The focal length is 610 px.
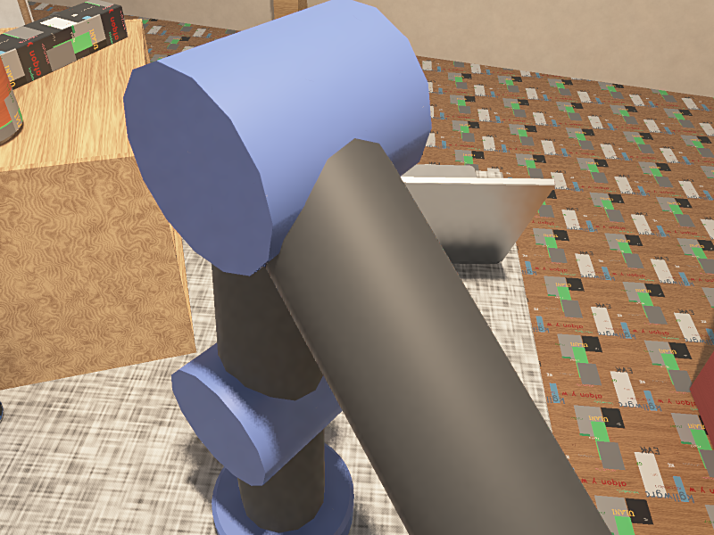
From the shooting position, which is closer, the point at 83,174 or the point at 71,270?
the point at 83,174

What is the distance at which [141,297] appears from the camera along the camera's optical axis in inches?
25.31

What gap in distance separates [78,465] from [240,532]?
0.196 metres

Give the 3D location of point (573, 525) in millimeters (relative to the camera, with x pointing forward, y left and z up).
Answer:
(233, -82, -98)

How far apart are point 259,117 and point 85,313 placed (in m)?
0.485

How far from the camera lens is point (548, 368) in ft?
6.168

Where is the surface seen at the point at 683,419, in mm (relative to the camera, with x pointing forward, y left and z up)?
(1757, -937, -437)

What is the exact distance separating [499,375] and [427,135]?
0.125 meters

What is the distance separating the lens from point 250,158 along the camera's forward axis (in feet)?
0.745

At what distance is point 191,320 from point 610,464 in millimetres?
1338

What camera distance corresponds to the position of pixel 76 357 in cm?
67.2

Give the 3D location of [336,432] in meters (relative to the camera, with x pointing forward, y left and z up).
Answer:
(0.647, 0.022, -0.174)

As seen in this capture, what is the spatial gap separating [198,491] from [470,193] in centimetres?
41.3

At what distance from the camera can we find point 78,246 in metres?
0.581

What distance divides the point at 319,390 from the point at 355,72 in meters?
0.230

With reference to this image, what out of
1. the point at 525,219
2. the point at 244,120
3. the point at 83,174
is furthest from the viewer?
the point at 525,219

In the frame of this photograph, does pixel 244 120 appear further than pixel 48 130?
No

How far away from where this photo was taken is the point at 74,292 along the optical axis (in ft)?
2.017

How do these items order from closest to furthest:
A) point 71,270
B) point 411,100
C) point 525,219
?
point 411,100, point 71,270, point 525,219

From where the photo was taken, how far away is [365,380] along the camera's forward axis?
0.244 meters

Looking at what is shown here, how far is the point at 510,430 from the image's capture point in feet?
0.780

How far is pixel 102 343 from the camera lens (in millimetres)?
670

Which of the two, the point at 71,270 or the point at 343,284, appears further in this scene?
the point at 71,270
